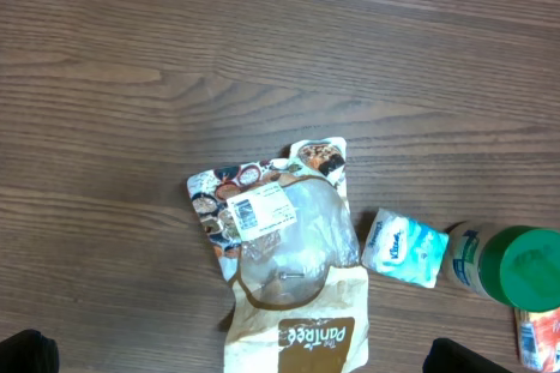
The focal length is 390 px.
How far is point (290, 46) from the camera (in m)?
0.359
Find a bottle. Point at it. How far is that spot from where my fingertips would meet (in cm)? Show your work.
Where the fingertips would meet: pixel (234, 354), depth ≈ 9.5 cm
Bottle: pixel (515, 263), depth ≈ 29.3 cm
Ahead = object depth - fingertip depth = 29.3 - 9.5 = 19.8 cm
Right of the fingertips ≈ 21.1 cm
Down from the fingertips ≈ 0.2 cm
Total distance = √(ahead² + right² + down²) = √(19.8² + 21.1² + 0.2²) = 28.9 cm
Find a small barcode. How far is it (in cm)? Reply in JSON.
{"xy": [248, 221], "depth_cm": 31.5}
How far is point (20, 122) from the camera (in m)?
0.352
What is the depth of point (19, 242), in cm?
35.8
